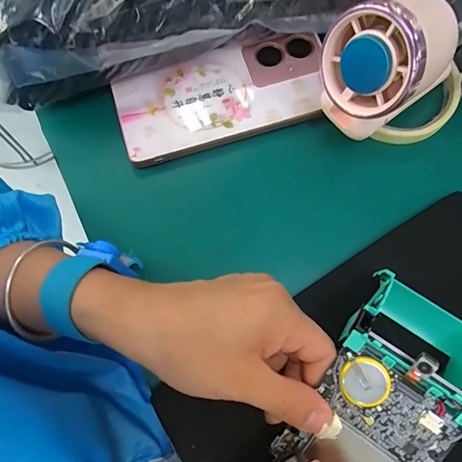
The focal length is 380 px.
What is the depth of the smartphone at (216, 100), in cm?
28.0
